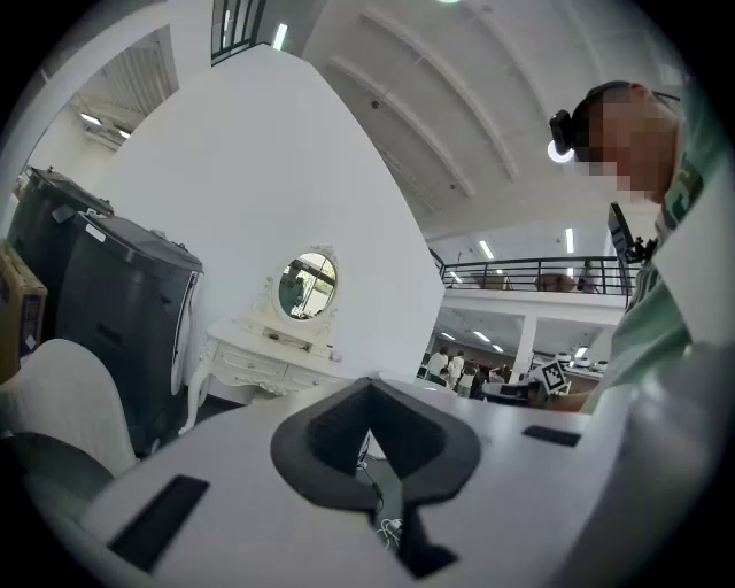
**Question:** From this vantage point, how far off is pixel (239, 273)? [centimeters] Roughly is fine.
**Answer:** Roughly 109 cm.

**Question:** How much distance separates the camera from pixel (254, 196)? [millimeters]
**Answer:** The depth is 1110 mm.

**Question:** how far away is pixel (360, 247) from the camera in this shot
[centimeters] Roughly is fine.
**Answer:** That's 163 cm.

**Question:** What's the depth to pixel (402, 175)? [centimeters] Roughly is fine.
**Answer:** It's 504 cm away.

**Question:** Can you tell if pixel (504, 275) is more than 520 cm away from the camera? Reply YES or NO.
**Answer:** NO.

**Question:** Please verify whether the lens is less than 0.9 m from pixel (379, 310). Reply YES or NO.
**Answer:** NO.

